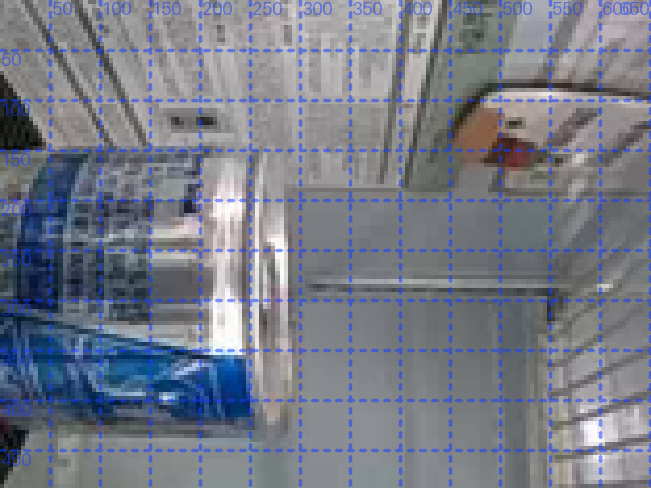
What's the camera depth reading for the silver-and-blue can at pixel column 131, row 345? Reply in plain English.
Estimated at 4.8 inches.

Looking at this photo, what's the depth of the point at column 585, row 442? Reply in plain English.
Around 14.6 inches.

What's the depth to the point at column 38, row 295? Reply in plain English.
Around 4.9 inches.

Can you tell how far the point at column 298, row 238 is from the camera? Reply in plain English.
The camera is 14.4 inches from the point at column 298, row 238.

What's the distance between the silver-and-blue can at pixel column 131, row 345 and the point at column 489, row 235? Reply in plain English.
Close to 10.2 inches.

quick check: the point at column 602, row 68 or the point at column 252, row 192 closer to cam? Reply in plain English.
The point at column 252, row 192.

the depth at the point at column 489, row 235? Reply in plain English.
It's about 14.0 inches away.

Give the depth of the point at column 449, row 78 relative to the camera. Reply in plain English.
It's 9.2 inches away.

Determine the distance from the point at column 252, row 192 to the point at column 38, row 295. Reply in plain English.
Roughly 1.6 inches in a straight line.

